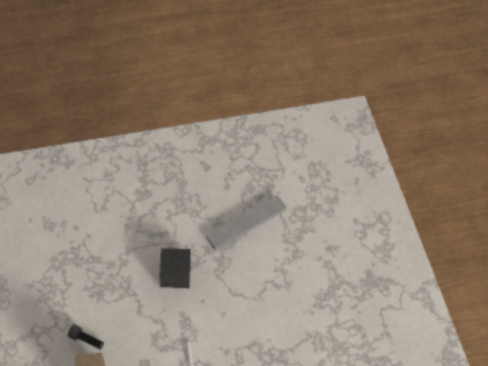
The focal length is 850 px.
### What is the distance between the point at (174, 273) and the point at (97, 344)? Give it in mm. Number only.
133

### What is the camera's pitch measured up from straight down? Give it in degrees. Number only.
30

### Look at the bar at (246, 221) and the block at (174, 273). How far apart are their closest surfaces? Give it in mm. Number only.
36

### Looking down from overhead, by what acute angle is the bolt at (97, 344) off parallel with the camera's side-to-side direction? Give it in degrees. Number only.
24

